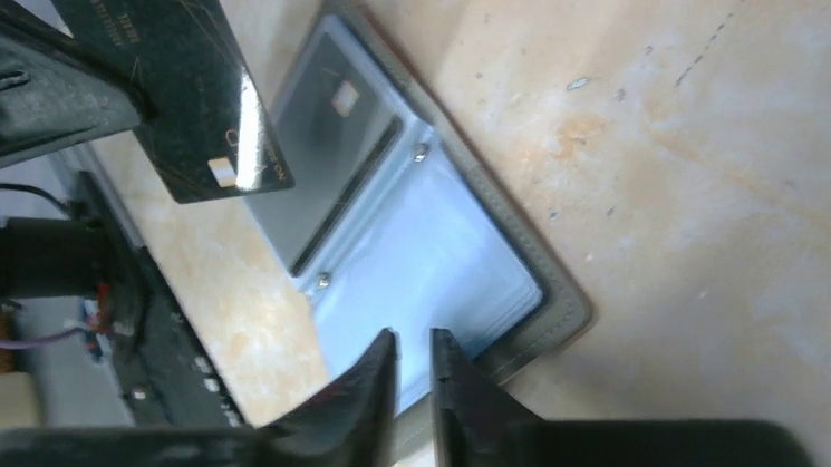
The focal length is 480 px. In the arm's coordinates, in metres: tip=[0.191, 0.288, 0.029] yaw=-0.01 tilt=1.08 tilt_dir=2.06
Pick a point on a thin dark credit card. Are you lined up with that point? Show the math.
Thin dark credit card: at (162, 39)
Where the gripper would land if lowered straight down: (455, 332)
Offset right in the picture ≈ -0.063 m
Offset up in the picture ≈ 0.093 m
Picture right, in the arm's axes = (cos(yaw), sin(yaw)) = (cos(-0.01), sin(-0.01)) = (1.000, -0.010)
Picture up, in the arm's axes = (-sin(yaw), cos(yaw)) = (0.010, 1.000)
Move = offset right × picture right + offset up × picture up = -0.063 × (1.000, -0.010) + 0.093 × (0.010, 1.000) = (-0.062, 0.094) m
New position = tip + move = (0.191, 0.288) + (-0.062, 0.094) = (0.129, 0.382) m
Distance to move = √((-0.062)² + 0.094²) = 0.113 m
Lined up (within 0.02 m)? 0.113 ≥ 0.02, so no
